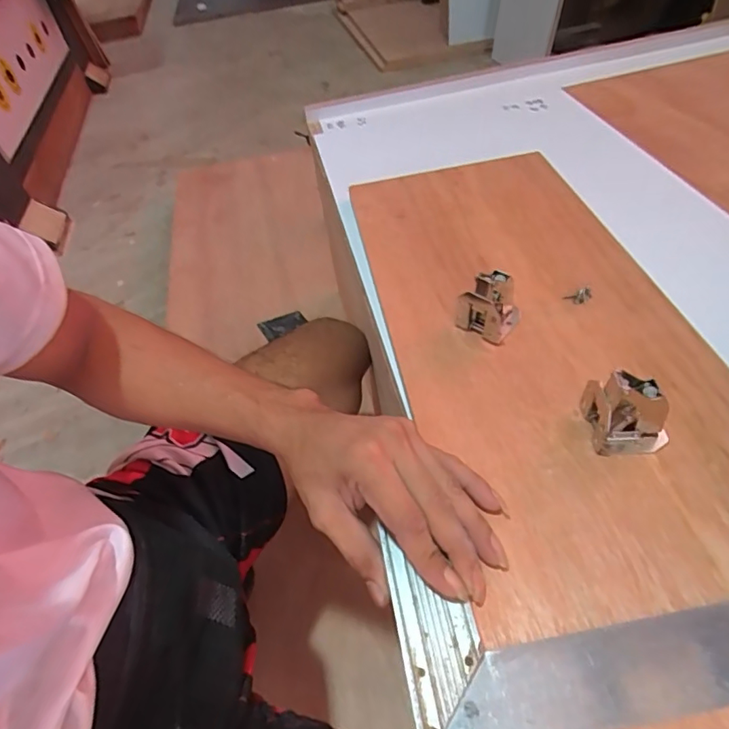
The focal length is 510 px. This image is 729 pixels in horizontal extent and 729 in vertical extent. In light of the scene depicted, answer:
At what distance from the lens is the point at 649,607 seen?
0.939 feet

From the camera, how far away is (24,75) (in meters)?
1.706

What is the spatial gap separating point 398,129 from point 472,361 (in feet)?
1.911

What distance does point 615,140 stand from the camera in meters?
0.690

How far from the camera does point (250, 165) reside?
1571 millimetres

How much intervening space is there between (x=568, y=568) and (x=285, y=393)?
22.4 cm

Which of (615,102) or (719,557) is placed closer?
(719,557)

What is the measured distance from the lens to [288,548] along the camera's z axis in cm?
74.4

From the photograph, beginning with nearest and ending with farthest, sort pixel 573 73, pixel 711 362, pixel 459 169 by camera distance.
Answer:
pixel 711 362
pixel 459 169
pixel 573 73

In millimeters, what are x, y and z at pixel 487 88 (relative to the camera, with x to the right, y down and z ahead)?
(209, -471, 873)

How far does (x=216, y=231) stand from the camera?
1333mm

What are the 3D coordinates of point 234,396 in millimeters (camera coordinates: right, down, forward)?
(-98, 24, 385)

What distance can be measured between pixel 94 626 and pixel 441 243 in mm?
435

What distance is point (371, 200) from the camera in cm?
59.5

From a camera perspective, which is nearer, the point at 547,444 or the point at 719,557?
the point at 719,557

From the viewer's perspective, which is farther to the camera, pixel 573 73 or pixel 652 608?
pixel 573 73

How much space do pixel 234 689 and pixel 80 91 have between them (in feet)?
8.786

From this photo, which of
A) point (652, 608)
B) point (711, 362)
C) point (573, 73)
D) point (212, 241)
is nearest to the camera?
point (652, 608)

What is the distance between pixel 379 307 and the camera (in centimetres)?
48.0

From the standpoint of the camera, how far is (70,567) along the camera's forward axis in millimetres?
323

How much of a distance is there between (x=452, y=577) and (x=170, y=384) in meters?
0.252

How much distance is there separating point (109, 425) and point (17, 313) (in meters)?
0.836

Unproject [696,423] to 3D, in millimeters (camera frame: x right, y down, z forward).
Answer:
(236, 42, 363)
